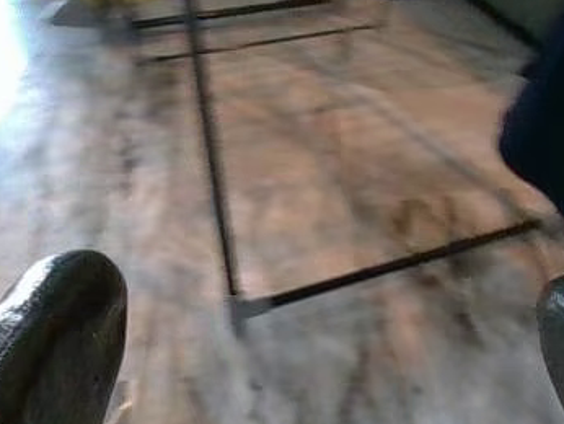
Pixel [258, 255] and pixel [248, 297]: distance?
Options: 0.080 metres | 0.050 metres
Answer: 0.080 metres
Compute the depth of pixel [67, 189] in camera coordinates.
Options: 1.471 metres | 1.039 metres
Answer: 1.039 metres
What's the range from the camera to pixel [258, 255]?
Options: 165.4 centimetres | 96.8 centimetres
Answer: 96.8 centimetres
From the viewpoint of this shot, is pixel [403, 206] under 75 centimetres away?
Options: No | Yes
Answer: No
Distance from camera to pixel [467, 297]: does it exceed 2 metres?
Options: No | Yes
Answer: No
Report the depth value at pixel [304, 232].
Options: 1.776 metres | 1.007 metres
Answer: 1.007 metres
